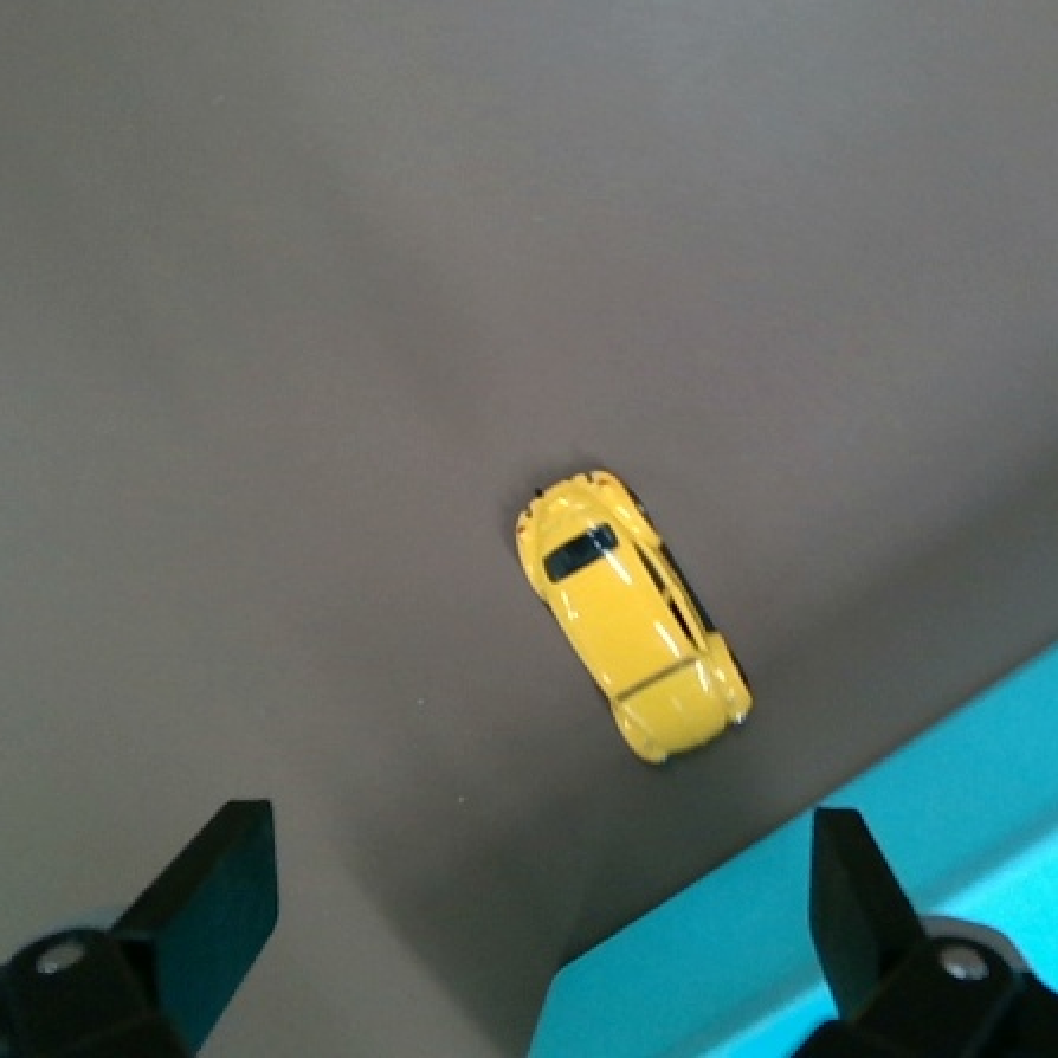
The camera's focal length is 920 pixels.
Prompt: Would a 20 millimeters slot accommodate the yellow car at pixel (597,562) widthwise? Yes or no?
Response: No

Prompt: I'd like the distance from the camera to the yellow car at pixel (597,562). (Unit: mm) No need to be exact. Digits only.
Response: 300

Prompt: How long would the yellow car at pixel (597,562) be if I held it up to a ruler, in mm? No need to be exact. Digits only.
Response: 104

